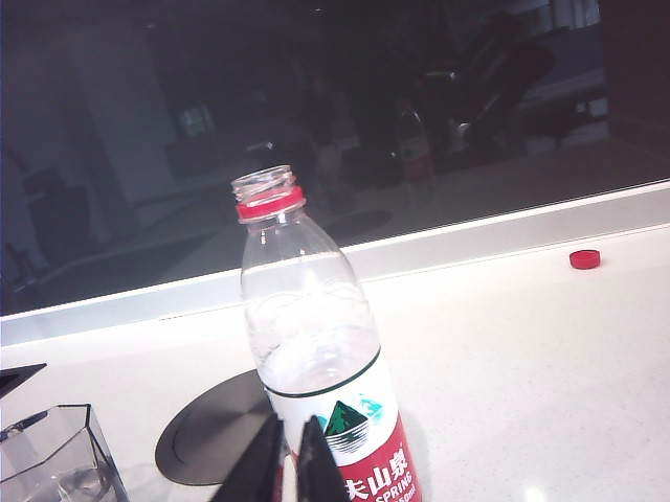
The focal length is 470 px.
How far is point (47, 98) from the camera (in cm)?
69.8
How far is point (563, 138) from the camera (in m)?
0.64
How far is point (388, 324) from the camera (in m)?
0.56
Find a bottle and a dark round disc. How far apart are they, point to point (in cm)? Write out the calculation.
Bottle: at (310, 324), depth ≈ 22.0 cm
Dark round disc: at (207, 436), depth ≈ 42.6 cm
Offset in the image plane ≈ 16.8 cm
Depth offset = 42.6 - 22.0 = 20.6 cm
Total distance = √(offset in the image plane² + depth offset²) = √(16.8² + 20.6²) = 26.6 cm
